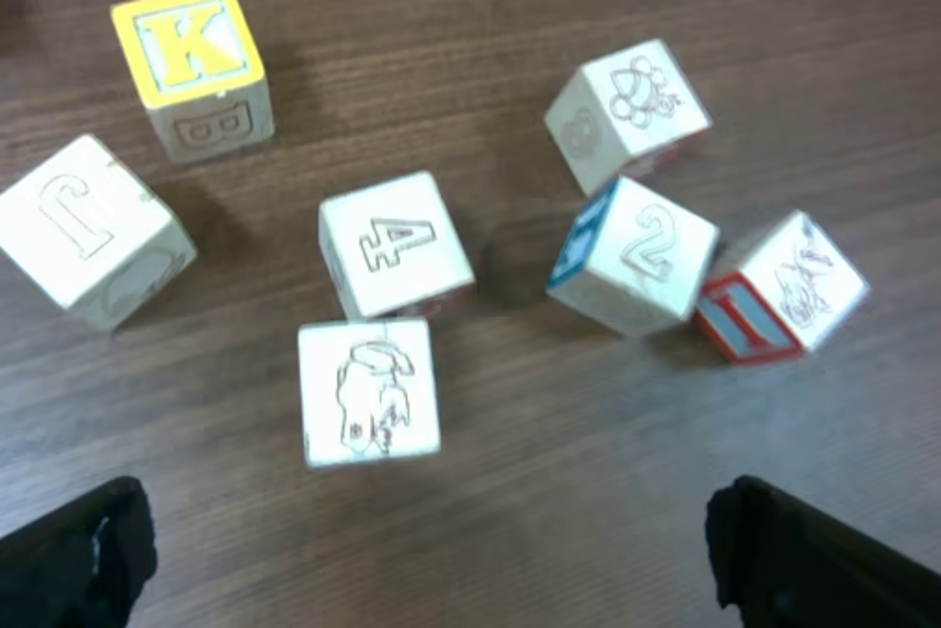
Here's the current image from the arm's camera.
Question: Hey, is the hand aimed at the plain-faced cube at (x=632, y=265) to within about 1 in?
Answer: no

